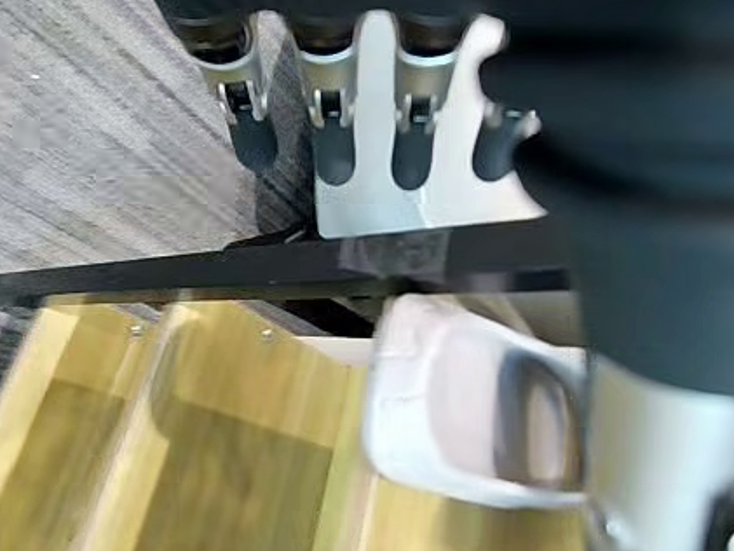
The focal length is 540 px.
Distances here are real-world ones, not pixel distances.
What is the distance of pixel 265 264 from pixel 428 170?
0.426ft

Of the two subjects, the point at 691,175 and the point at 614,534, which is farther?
the point at 614,534

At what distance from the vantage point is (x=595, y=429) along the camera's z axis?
6.7 cm

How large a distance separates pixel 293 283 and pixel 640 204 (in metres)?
0.211

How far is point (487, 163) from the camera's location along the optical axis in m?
0.143

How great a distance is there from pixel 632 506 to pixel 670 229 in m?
0.035

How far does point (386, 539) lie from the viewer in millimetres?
228

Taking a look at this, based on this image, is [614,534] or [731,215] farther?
[614,534]

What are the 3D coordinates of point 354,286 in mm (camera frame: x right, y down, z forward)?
(-5, 5, 231)

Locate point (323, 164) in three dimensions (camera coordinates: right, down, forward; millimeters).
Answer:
(-13, -35, 171)

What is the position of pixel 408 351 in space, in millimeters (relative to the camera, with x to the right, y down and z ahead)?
(16, 28, 198)

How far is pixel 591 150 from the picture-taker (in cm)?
5.2

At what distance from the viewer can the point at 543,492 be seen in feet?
0.693

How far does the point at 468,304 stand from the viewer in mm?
223

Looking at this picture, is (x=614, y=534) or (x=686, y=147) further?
(x=614, y=534)

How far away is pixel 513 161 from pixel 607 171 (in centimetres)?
1.9

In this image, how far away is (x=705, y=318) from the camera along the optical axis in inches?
1.98

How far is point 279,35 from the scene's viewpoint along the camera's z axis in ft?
2.521

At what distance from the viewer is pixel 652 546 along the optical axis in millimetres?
63

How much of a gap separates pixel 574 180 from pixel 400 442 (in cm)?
15.5
